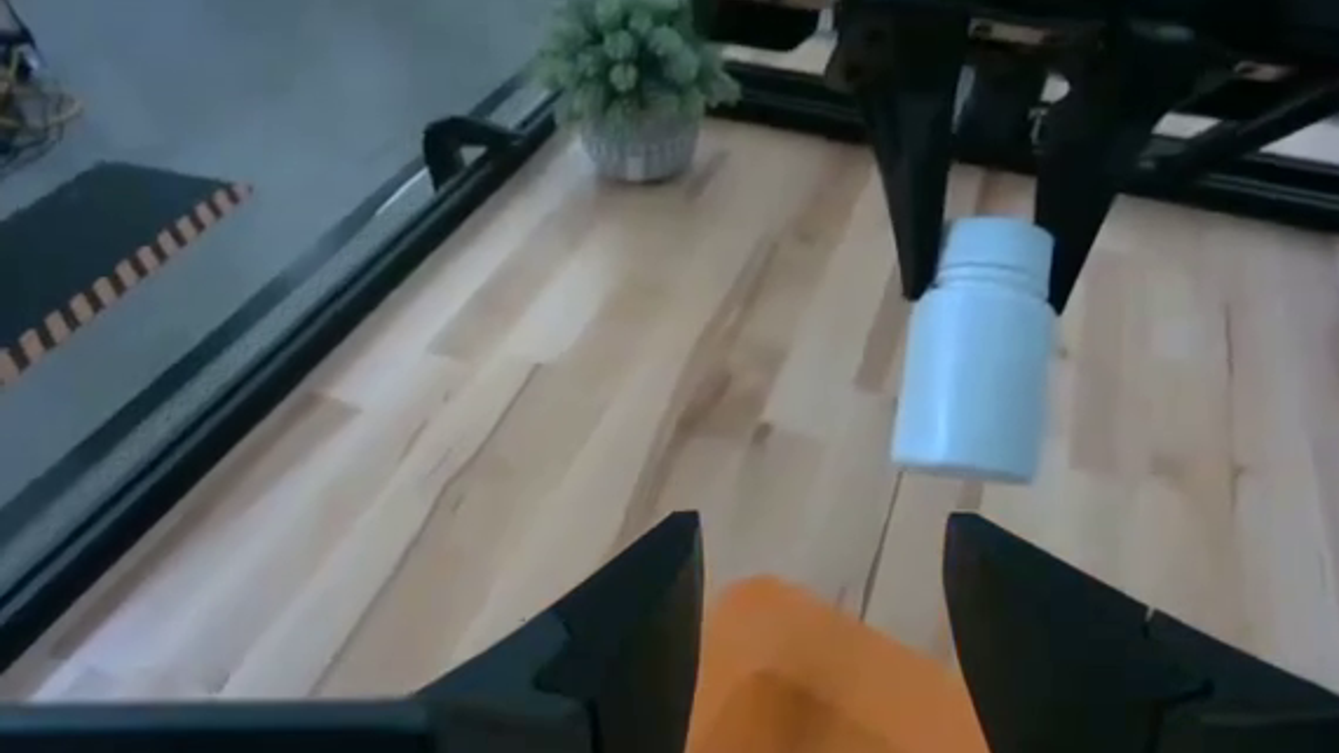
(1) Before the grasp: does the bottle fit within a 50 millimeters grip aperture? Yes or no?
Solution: Yes
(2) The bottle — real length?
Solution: 74 millimeters
